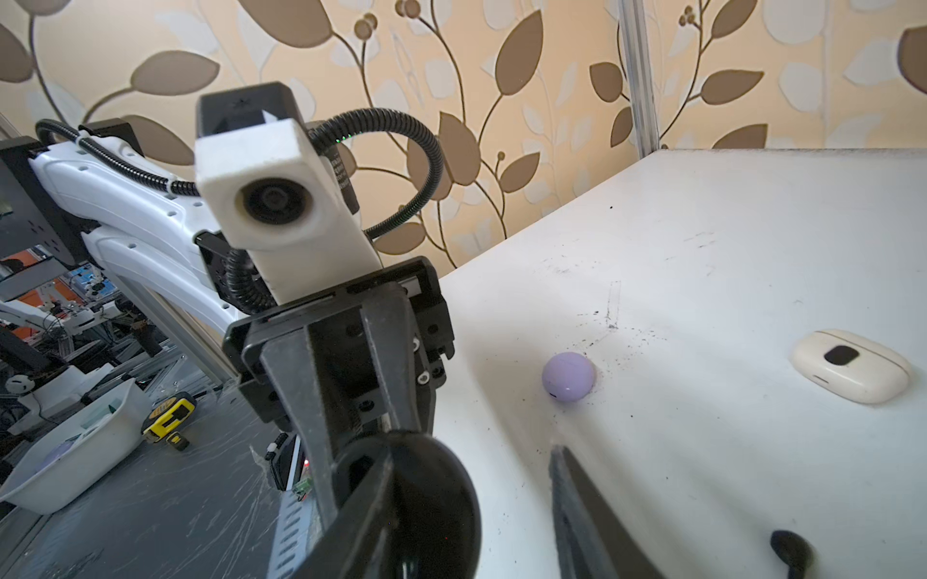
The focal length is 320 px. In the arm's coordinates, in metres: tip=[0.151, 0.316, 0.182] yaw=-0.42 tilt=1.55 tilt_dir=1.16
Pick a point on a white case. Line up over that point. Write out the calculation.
White case: at (851, 365)
Going straight down, the gripper lands at: (471, 465)
Gap right in the picture ~ 0.220 m
Gap up in the picture ~ 0.107 m
Picture right, in the arm's axes = (cos(yaw), sin(yaw)) = (cos(-0.42), sin(-0.42)) = (0.913, -0.408)
Picture up, in the arm's axes = (-sin(yaw), cos(yaw)) = (0.408, 0.913)
Move = gap right * picture right + gap up * picture up = 0.220 * (0.913, -0.408) + 0.107 * (0.408, 0.913) = (0.245, 0.008) m
Target = tip + move = (0.151, 0.316) + (0.245, 0.008) = (0.396, 0.324) m
Length of the move = sqrt(0.245**2 + 0.008**2) = 0.245 m
Lined up before the move (within 0.02 m)? 0.245 >= 0.02, so no
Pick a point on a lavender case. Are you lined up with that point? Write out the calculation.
Lavender case: at (568, 375)
Going straight down, the gripper lands at: (471, 465)
Gap right in the picture ~ 0.041 m
Gap up in the picture ~ 0.174 m
Picture right, in the arm's axes = (cos(yaw), sin(yaw)) = (cos(-0.42), sin(-0.42)) = (0.913, -0.408)
Picture up, in the arm's axes = (-sin(yaw), cos(yaw)) = (0.408, 0.913)
Move = gap right * picture right + gap up * picture up = 0.041 * (0.913, -0.408) + 0.174 * (0.408, 0.913) = (0.108, 0.142) m
Target = tip + move = (0.151, 0.316) + (0.108, 0.142) = (0.259, 0.458) m
Length of the move = sqrt(0.108**2 + 0.142**2) = 0.178 m
Lined up (within 0.02 m)? 0.178 >= 0.02, so no
